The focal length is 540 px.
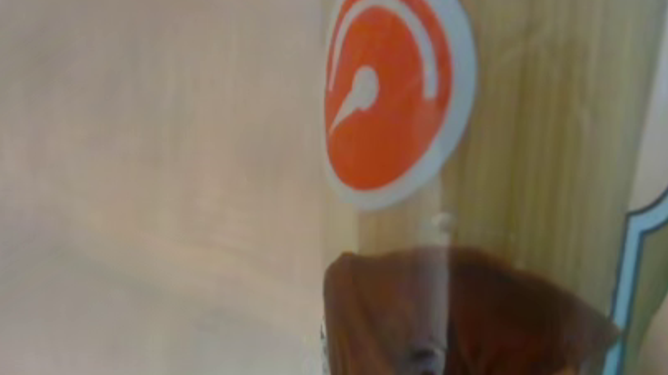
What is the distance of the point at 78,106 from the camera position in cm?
42.7

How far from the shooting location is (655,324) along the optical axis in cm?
30.8

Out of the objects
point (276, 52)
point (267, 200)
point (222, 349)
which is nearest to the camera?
point (222, 349)

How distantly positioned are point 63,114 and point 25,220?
82 millimetres

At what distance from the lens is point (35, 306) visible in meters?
0.379

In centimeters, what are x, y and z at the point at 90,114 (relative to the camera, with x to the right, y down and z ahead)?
(-17.6, -5.3, 42.3)

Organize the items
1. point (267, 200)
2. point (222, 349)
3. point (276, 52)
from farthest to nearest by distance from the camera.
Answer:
point (276, 52) > point (267, 200) > point (222, 349)

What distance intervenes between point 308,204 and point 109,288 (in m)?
0.142

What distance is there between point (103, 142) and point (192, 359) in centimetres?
17.2

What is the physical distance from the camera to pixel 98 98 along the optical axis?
1.401 feet

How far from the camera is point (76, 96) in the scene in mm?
430

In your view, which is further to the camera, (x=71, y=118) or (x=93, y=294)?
(x=71, y=118)

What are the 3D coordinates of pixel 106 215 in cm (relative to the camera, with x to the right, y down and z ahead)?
(-15.4, 2.0, 39.3)

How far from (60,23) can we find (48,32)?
0.012 metres

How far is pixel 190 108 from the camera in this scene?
41.2cm

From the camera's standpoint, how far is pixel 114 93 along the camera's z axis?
426 mm

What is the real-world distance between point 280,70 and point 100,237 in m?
0.171

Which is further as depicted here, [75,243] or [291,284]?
[75,243]

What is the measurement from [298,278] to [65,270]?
159mm

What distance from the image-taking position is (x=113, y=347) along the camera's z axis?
0.361 m

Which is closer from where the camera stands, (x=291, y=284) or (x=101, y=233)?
(x=291, y=284)

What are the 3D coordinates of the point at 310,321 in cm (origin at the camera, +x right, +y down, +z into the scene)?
(-1.4, 8.6, 34.5)

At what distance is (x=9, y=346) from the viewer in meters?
0.373
